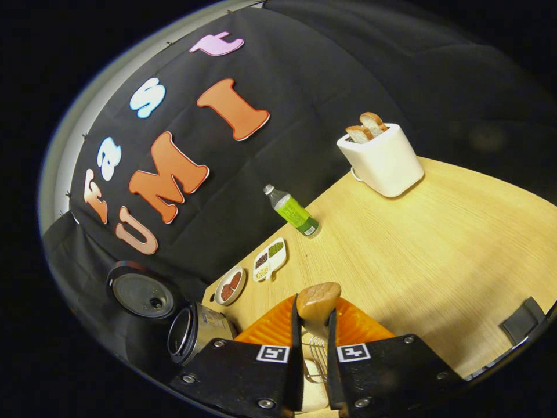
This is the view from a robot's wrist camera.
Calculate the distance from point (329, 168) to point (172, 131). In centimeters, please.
68.2 centimetres
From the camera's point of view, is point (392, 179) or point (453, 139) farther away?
point (453, 139)
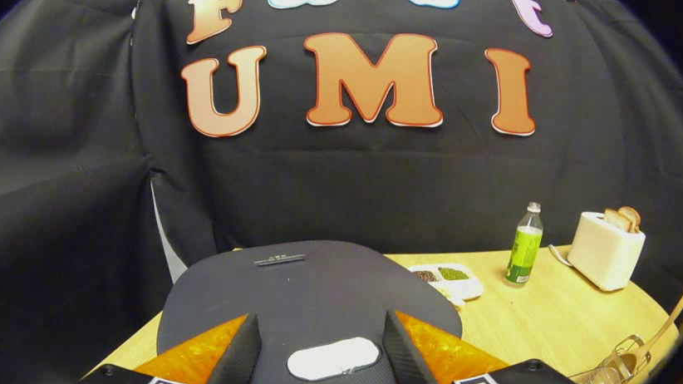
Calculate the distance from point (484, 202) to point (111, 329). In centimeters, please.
130.9 centimetres
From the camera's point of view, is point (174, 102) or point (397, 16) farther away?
point (174, 102)
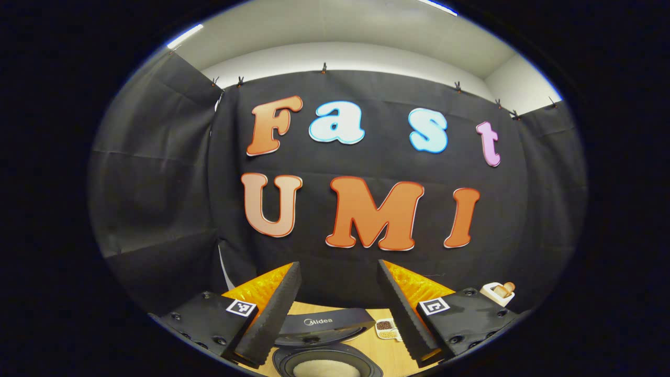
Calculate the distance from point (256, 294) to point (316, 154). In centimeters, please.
63.8 centimetres
